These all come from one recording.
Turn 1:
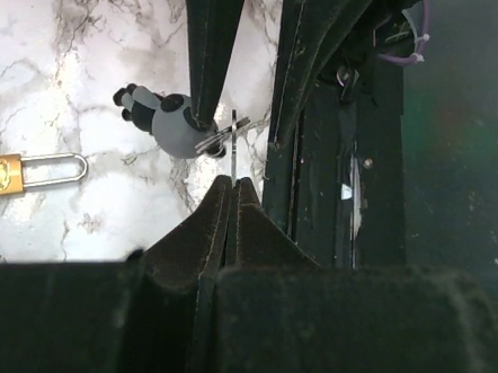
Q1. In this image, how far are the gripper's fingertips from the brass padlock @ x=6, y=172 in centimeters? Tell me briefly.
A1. Something like 24.8 centimeters.

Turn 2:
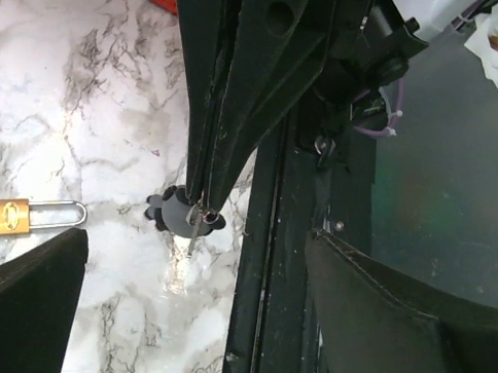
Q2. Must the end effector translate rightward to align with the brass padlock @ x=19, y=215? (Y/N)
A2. N.

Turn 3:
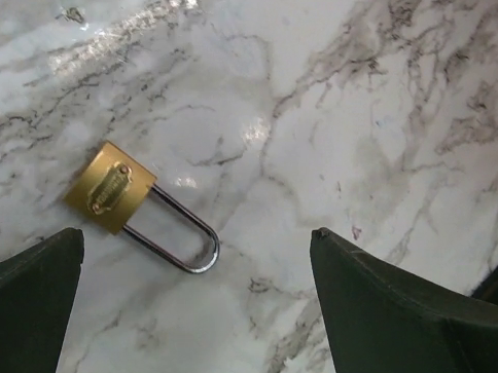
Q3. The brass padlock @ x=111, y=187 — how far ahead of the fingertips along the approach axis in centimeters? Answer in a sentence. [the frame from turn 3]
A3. The brass padlock @ x=111, y=187 is 2.1 centimeters ahead.

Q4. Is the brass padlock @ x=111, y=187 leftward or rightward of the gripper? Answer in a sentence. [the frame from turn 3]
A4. I'd say left.

